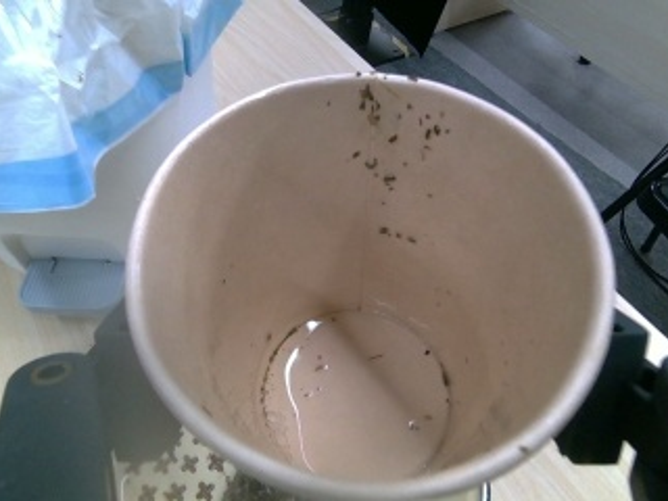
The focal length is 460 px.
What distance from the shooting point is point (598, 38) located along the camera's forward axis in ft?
4.47

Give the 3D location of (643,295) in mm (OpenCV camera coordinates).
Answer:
(805, 117, 1226)

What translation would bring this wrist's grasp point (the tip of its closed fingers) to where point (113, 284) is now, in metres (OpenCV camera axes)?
(-0.154, 0.017, 0.191)

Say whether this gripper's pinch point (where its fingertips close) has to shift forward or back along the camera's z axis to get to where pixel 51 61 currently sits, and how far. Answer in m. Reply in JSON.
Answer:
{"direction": "forward", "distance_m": 0.029}

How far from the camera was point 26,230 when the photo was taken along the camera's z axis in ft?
0.87

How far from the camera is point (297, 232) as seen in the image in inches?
4.86

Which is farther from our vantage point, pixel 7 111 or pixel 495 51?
pixel 495 51

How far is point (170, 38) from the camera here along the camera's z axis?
191mm

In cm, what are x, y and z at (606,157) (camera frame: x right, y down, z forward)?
(87.4, -29.9, 150.8)

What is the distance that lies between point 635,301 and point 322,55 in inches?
43.31

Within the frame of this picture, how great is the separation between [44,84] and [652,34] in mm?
1540

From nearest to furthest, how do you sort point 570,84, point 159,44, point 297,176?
point 297,176 → point 159,44 → point 570,84

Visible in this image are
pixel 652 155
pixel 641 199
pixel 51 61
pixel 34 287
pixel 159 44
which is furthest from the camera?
pixel 652 155

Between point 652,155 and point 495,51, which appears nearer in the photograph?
point 652,155

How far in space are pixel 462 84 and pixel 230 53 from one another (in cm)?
132.9

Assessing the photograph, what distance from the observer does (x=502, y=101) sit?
162.4 centimetres

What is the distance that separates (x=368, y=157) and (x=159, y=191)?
0.05 meters

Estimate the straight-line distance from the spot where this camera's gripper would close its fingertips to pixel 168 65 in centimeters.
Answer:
14.9

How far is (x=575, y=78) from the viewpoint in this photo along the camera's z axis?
5.789 ft

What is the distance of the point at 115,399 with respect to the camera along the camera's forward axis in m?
0.07

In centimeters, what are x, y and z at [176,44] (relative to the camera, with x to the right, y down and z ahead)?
(-7.0, -9.1, 19.6)

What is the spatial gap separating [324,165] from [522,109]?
1.71m

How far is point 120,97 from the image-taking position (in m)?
0.18

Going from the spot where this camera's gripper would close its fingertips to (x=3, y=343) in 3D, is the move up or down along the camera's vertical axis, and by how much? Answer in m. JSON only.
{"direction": "down", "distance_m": 0.059}

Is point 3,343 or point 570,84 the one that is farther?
point 570,84

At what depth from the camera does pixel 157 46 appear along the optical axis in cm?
19.1

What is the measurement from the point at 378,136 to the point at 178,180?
44 mm
